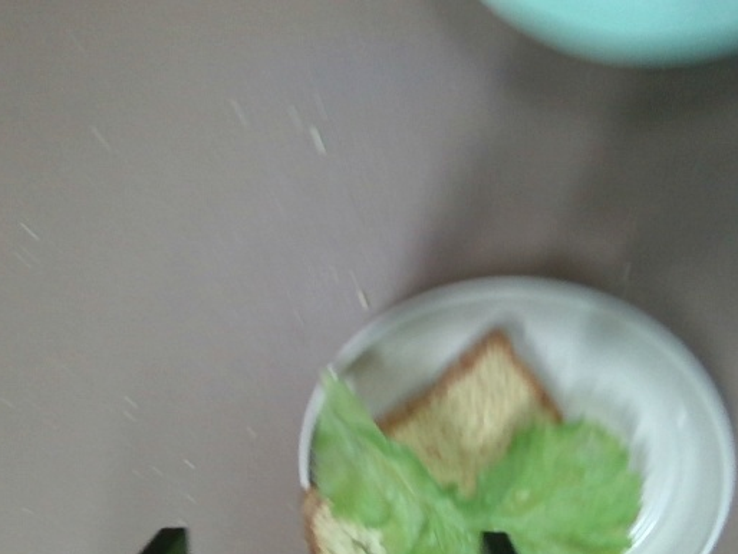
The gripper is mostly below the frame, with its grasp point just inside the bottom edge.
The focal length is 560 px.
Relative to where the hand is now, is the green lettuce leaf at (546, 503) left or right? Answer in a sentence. The side of the gripper that the green lettuce leaf at (546, 503) is on is the right.
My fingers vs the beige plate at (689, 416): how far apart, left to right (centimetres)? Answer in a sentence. To be in line with the beige plate at (689, 416), the fingertips should slide 15.3 cm to the right.
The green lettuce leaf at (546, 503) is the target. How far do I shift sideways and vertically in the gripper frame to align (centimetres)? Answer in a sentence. The alignment correction needed for the green lettuce leaf at (546, 503) in the gripper's frame is 9.2 cm to the right and 2.6 cm down.
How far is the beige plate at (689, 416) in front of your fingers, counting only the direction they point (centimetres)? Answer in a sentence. Ignoring sideways offset, the beige plate at (689, 416) is ahead of the fingertips along the tool axis by 8.7 cm.
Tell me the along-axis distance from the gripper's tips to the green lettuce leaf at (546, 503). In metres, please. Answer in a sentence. The gripper's remaining advance to be level with the green lettuce leaf at (546, 503) is 0.095 m.
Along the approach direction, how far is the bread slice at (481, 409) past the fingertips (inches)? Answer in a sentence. Looking down the gripper's axis, the fingertips are behind the bread slice at (481, 409) by 3.8 in.
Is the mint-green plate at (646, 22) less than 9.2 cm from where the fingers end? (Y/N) N
